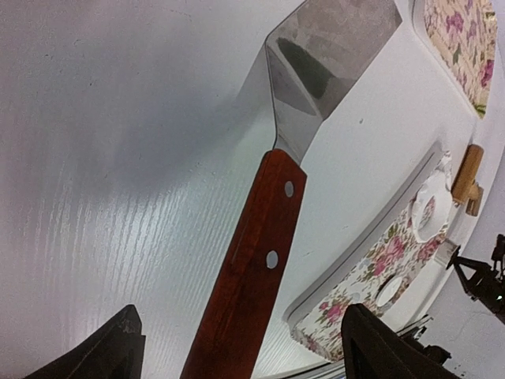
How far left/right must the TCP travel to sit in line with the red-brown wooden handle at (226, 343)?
Left by 0.7 cm.
